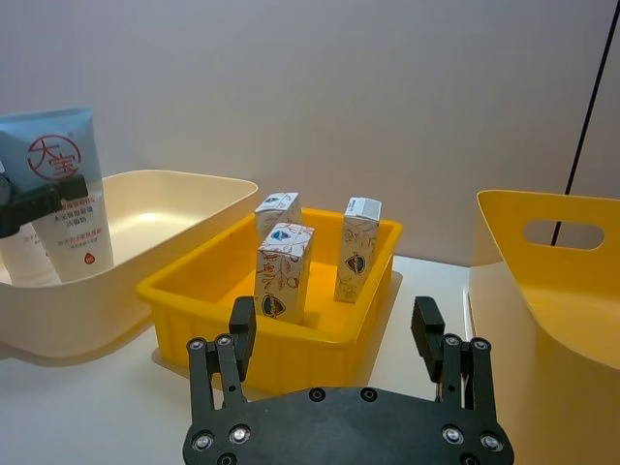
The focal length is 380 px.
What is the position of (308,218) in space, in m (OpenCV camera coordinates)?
(-0.004, -0.018, 0.478)

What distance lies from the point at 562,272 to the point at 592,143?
0.472 feet

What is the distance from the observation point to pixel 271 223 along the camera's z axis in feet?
1.25

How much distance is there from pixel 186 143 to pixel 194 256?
0.990ft

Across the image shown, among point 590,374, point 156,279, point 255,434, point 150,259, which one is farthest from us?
point 150,259

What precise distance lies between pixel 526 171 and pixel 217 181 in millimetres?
420

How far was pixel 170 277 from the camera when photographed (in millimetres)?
326

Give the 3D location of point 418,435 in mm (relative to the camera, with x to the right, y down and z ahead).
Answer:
(30, 57, 107)

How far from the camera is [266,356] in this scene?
0.890ft

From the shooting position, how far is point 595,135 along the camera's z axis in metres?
0.40

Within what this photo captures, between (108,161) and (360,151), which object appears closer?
(360,151)

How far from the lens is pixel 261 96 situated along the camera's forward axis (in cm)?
52.1

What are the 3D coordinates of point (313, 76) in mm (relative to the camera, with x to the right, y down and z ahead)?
(2, -200, 486)

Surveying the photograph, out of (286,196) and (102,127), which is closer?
(286,196)

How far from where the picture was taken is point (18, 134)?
0.29 meters

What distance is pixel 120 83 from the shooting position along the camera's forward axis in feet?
1.96

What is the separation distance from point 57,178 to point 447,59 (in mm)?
411

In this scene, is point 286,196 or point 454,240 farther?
point 454,240

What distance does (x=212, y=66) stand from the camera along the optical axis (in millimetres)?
530

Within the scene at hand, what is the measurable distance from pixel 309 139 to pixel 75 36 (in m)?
0.42

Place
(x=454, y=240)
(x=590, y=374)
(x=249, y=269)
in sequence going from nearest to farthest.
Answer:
(x=590, y=374) → (x=249, y=269) → (x=454, y=240)

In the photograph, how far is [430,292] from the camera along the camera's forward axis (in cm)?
44.0

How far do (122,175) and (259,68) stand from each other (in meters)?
0.28
